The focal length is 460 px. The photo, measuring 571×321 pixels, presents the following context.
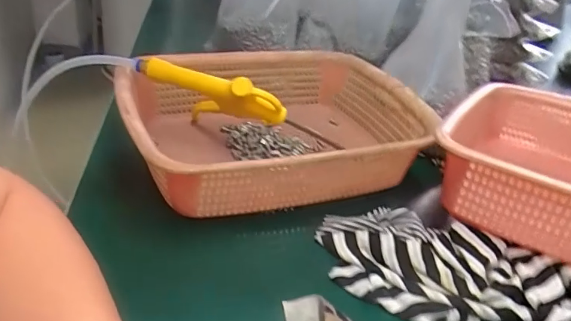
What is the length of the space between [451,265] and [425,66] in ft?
0.808

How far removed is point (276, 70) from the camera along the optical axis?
56.2cm

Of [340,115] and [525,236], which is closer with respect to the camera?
[525,236]

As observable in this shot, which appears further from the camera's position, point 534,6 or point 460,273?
point 534,6

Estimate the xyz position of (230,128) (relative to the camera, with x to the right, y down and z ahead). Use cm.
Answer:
(-6.2, -3.6, 52.2)

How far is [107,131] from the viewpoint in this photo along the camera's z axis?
452 mm

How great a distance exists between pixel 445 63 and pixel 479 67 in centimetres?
17.4

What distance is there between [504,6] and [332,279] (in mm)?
528

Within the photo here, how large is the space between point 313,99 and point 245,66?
0.325ft

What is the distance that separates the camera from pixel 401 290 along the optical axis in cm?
35.7

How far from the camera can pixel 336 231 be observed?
403mm

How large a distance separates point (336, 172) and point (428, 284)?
4.61 inches

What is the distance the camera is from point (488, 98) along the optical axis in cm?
57.8

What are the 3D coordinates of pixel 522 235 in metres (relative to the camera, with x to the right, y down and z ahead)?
(0.190, 0.061, 0.380)

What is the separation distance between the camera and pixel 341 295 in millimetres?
359

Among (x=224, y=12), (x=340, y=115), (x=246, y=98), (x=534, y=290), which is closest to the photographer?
(x=534, y=290)

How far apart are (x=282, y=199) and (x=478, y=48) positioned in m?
0.425

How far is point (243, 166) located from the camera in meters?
0.352

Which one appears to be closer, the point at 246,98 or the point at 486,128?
the point at 246,98

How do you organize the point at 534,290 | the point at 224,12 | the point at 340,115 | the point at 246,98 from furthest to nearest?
the point at 224,12, the point at 340,115, the point at 246,98, the point at 534,290

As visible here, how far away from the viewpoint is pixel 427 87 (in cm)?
53.4

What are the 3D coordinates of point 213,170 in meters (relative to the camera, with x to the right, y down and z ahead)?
(-0.054, 0.008, 0.344)

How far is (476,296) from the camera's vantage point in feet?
1.144
